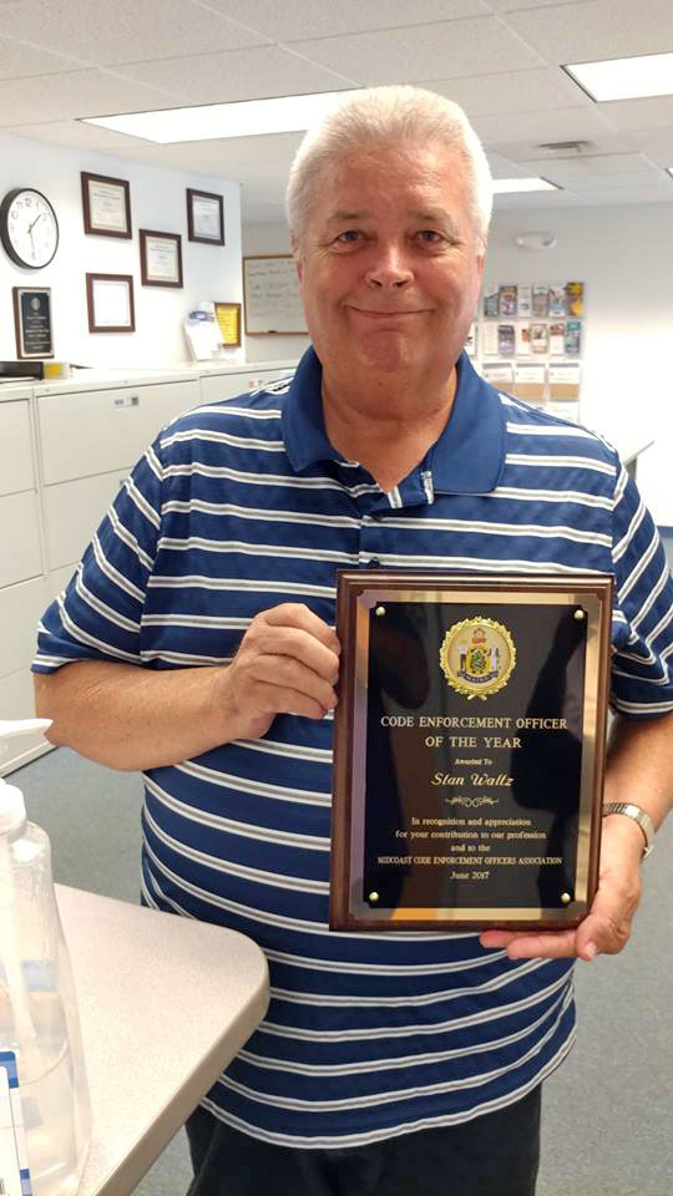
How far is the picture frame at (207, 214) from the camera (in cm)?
585.5
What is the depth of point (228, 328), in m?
6.121
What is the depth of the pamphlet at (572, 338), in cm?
814.1
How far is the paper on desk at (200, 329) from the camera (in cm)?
572.3
